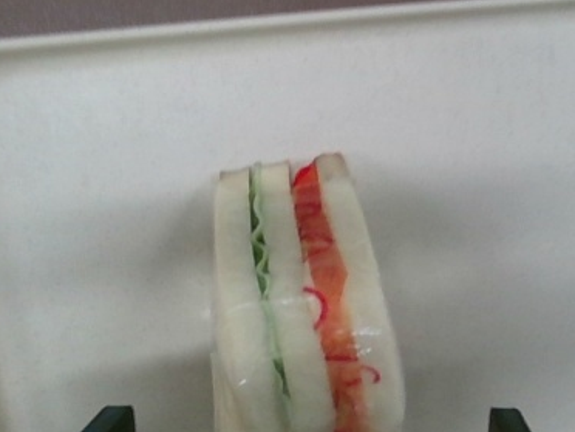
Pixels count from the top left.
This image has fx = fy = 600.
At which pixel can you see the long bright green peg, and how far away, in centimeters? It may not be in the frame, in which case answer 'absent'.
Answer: absent
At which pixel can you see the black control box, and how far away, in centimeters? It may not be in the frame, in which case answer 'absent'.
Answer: absent
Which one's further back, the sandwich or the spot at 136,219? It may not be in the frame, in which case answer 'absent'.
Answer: The spot at 136,219 is further away.
